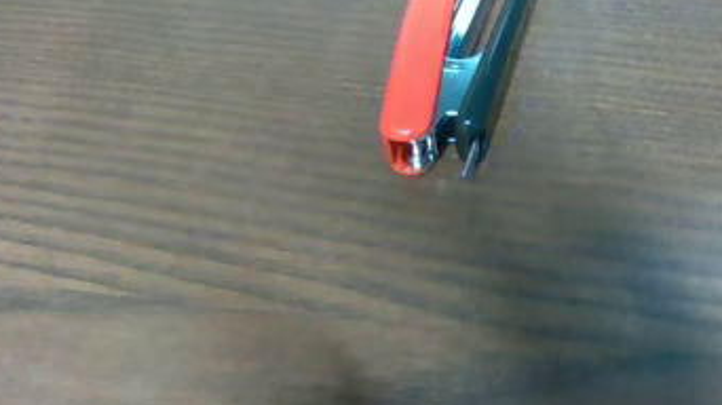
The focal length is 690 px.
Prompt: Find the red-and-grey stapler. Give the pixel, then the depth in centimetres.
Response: x=459, y=43, 20.9 cm

